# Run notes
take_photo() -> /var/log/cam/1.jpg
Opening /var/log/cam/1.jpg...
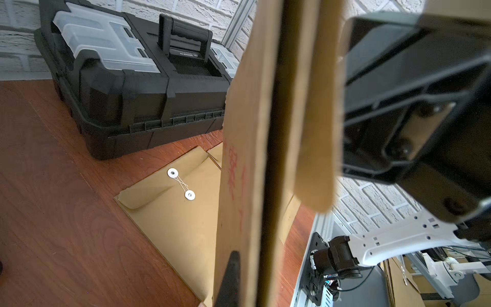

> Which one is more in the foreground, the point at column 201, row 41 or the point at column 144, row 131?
the point at column 144, row 131
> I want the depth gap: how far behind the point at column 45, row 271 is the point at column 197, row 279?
9.3 centimeters
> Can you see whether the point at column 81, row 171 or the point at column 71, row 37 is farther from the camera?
the point at column 81, row 171
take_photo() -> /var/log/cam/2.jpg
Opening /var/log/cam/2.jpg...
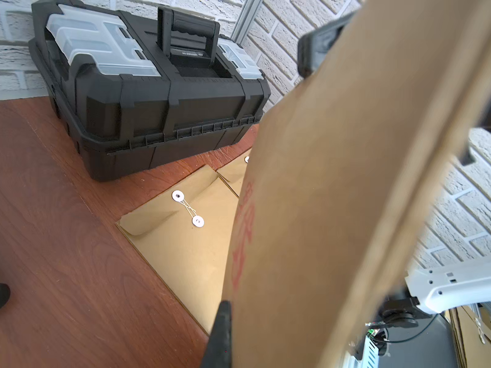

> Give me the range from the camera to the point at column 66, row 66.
26.3 centimeters
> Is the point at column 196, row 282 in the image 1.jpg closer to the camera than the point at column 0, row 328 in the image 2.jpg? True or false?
false
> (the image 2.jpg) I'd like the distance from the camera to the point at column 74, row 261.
27.3 centimeters
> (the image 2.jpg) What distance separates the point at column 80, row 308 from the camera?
25.1 centimeters
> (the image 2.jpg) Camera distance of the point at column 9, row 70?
35.0 centimeters
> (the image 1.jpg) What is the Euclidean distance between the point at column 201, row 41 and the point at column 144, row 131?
22.6 centimeters
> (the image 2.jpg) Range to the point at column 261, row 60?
71.7 centimeters
